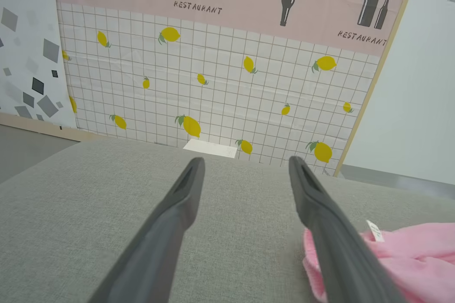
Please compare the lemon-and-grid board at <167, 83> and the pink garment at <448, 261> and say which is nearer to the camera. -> the pink garment
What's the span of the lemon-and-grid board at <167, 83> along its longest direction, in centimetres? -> roughly 124.9 centimetres
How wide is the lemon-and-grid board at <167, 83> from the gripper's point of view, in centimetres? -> roughly 45.7 centimetres
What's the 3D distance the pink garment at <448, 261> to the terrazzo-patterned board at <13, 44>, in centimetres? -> roughly 148.7 centimetres
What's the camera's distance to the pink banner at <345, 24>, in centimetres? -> roughly 71.0 centimetres
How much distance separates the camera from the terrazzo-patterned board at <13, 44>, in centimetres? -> roughly 86.7 centimetres
